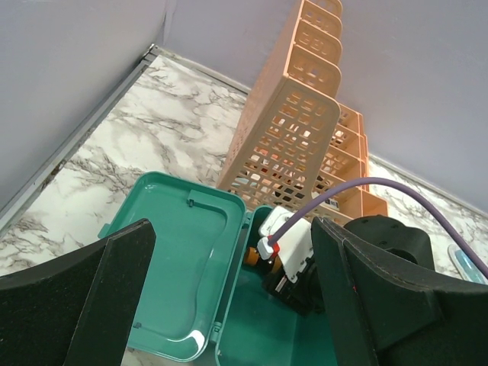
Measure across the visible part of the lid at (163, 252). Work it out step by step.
Real span: about 21.6 cm
Endpoints: (136, 348), (185, 181)
Span in pixels = sqrt((185 - 136)^2 + (348 - 181)^2) = 174 px
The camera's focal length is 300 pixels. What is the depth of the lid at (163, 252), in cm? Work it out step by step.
Distance from the camera = focal length * real span / span in pixels = 300 * 21.6 / 174 = 37.2 cm
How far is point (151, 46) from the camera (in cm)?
69.8
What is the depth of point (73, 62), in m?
0.43
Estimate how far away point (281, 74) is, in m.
0.34
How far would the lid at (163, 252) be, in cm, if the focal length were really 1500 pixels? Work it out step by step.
Distance from the camera = focal length * real span / span in pixels = 1500 * 21.6 / 174 = 186.2 cm
